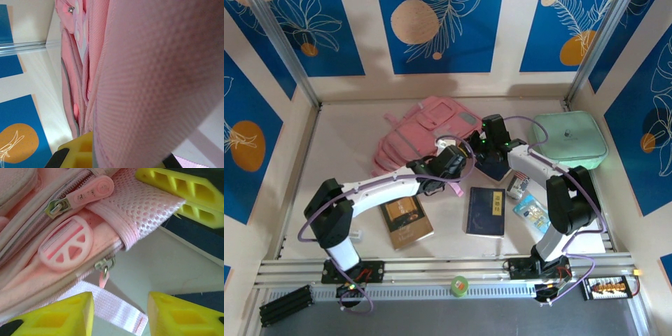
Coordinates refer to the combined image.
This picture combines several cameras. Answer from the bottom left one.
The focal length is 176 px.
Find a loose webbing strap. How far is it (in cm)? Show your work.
Pixel: (108, 309)
Opposite edges: (99, 317), (110, 292)
Size in pixels = sqrt((110 - 99)^2 + (317 - 292)^2) = 27 px
True size ≈ 3.1 cm
Depth = focal length * true size / size in pixels = 176 * 3.1 / 27 = 20.2 cm
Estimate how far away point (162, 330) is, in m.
0.064
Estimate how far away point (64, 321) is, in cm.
7.1
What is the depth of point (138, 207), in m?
0.104
